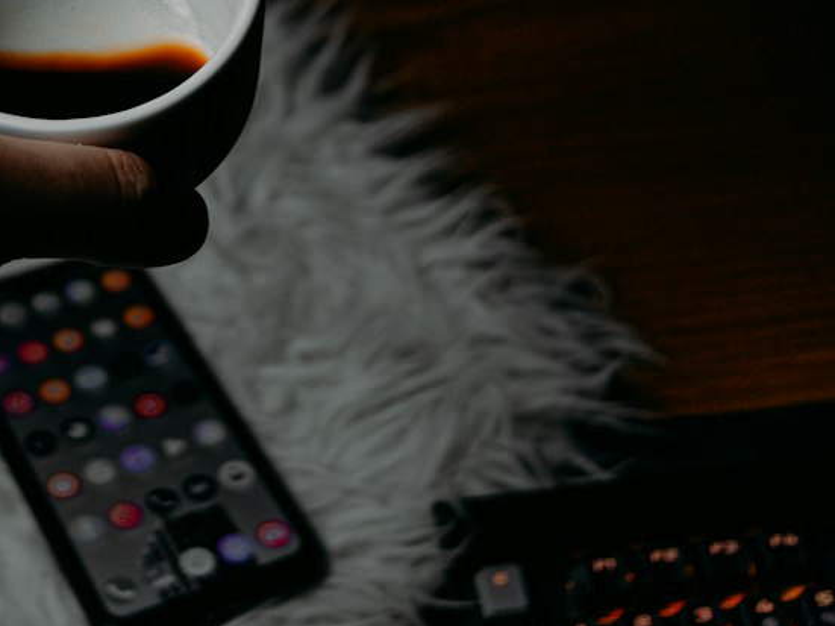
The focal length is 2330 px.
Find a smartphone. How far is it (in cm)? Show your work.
Pixel: (131, 455)
Endpoints: (5, 282), (244, 610)
Size in the image = √((244 - 5)² + (610 - 282)²) = 406 px
Physical size ≈ 10.4 cm
Distance = focal length · physical size / size in the image = 2330 · 10.4 / 406 = 59.7 cm
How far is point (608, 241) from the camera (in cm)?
64.0
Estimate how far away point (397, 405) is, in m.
0.605
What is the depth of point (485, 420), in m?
0.600
